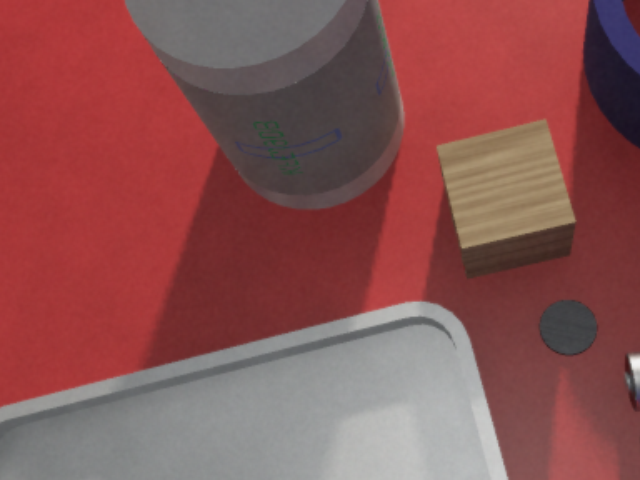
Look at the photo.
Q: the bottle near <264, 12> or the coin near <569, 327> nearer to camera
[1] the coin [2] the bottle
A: [2] the bottle
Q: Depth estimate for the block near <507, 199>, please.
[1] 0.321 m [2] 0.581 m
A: [1] 0.321 m
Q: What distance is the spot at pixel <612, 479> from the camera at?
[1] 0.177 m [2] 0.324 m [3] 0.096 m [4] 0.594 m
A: [2] 0.324 m
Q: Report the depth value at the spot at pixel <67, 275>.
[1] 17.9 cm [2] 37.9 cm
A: [2] 37.9 cm
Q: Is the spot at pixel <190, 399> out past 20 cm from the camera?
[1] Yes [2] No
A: [1] Yes
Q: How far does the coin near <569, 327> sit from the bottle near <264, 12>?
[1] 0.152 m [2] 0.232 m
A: [1] 0.152 m
